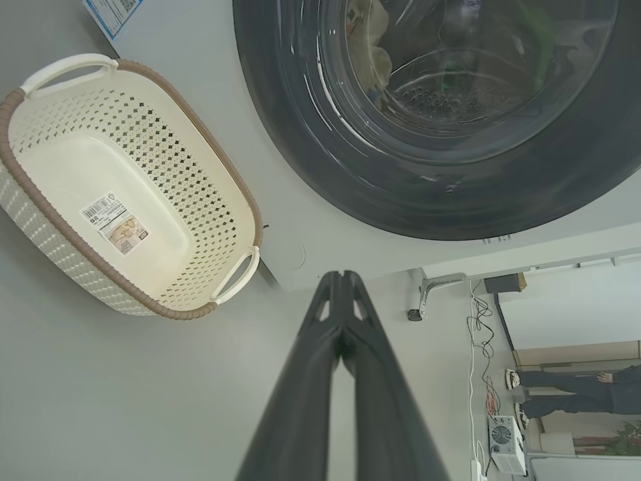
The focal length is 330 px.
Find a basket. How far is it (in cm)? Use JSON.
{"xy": [122, 192], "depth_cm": 47.7}
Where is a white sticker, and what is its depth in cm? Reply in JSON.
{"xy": [107, 214], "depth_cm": 45.2}
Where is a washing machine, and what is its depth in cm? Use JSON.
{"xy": [445, 131], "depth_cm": 44.2}
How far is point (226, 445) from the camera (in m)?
0.52
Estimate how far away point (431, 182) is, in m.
0.43
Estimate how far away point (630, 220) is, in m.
0.39
